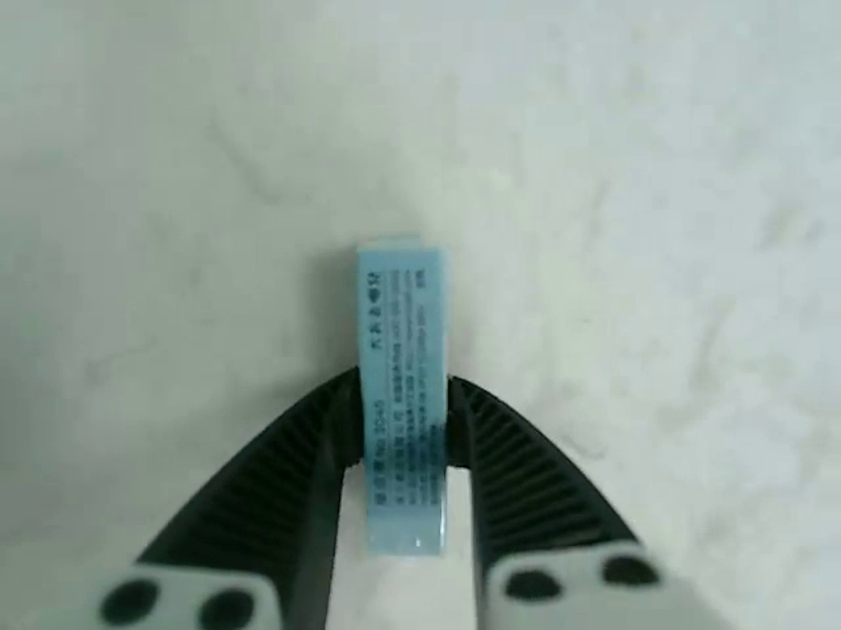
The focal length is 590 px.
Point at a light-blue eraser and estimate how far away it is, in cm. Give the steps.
Position in the image: (404, 381)
Edge pixels: (400, 240), (405, 554)
Size in pixels = √((405 − 400)² + (554 − 240)²) = 314 px
Real size ≈ 6.9 cm
Distance from the camera = focal length × real size ÷ size in pixels = 590 × 6.9 ÷ 314 = 13.0 cm
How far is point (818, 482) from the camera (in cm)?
14.7
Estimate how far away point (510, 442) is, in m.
0.11
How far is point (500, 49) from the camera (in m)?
0.13
